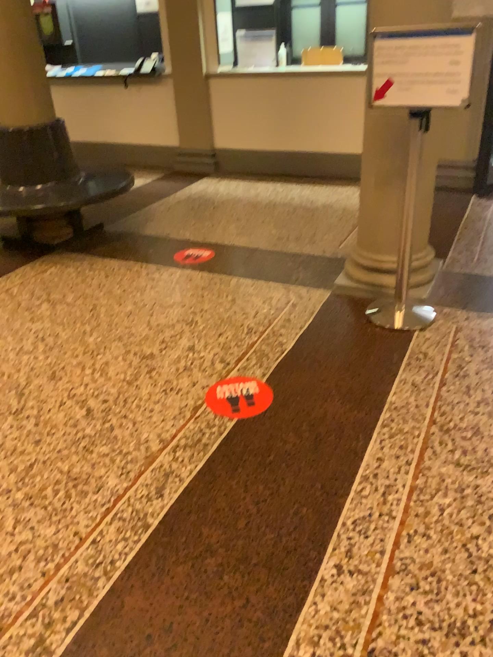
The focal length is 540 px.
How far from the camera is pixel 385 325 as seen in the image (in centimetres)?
286

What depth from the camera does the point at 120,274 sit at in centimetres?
370

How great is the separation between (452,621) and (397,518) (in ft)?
1.16

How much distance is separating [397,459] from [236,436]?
624 millimetres

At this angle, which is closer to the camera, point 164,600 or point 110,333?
point 164,600

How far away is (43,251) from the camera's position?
415cm

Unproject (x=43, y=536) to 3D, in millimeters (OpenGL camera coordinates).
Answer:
(-659, -702, -1778)

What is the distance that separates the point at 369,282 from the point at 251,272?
844 mm

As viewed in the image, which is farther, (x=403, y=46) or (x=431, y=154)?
(x=431, y=154)

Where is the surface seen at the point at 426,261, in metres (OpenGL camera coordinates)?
(1.04, 0.34, -3.13)

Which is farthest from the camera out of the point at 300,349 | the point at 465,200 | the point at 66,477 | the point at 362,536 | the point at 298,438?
the point at 465,200

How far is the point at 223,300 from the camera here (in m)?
3.25

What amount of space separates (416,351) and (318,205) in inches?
98.3

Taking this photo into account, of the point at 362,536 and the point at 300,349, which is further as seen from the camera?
the point at 300,349

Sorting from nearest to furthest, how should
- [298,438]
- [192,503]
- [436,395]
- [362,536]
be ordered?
1. [362,536]
2. [192,503]
3. [298,438]
4. [436,395]

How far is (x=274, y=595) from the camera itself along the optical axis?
155 centimetres

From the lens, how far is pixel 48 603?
1.57 m

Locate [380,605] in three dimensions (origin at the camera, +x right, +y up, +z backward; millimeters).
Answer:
(373, -788, -1508)

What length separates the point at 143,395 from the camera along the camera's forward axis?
2451 millimetres

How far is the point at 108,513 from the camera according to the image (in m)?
1.85

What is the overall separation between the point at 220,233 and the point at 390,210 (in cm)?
170

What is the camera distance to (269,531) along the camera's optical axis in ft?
5.74

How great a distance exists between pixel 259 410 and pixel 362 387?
1.56ft
